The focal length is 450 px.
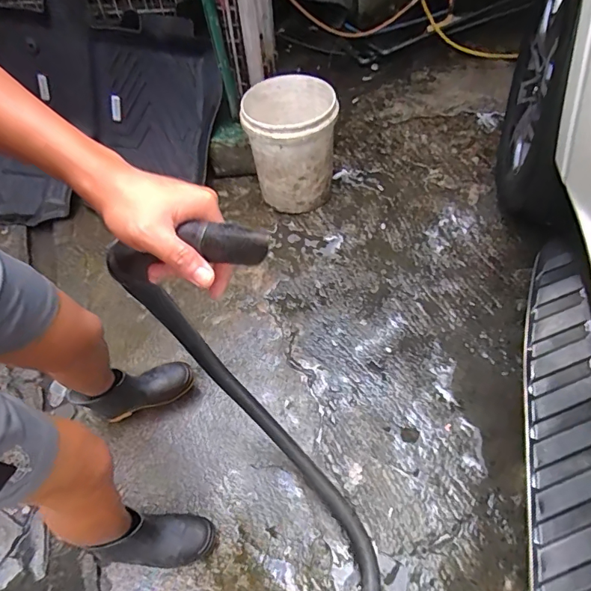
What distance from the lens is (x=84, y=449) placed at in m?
0.637

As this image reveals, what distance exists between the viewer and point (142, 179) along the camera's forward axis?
0.359 m

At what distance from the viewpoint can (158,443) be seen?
1175 mm

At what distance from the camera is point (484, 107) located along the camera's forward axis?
1.809m

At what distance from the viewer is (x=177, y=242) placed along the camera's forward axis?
0.330m

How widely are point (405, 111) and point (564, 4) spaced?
0.791 m

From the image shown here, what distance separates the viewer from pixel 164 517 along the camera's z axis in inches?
39.77

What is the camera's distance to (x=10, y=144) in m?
0.357

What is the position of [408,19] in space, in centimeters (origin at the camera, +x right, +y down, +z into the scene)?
(53.5, -131.1, 212.0)

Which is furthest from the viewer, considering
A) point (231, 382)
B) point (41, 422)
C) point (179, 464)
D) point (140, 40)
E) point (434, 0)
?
point (434, 0)

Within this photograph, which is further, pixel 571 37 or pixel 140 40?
pixel 140 40

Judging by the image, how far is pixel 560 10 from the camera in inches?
44.97

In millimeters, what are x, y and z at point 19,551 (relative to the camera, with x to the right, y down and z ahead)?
(-686, 636, 1106)

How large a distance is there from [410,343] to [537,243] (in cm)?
50.4

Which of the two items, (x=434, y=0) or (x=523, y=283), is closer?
(x=523, y=283)

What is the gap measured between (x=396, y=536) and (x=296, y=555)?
228 mm

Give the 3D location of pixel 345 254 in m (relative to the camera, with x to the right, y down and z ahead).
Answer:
(0.166, -0.136, 1.490)

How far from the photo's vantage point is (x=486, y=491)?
1.048 meters

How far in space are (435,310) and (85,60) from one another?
150.0 cm

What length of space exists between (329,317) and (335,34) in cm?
153.7

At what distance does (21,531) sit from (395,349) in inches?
42.76

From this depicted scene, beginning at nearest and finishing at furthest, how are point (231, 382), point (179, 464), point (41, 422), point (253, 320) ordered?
point (41, 422), point (231, 382), point (179, 464), point (253, 320)

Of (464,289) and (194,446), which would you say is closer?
(194,446)
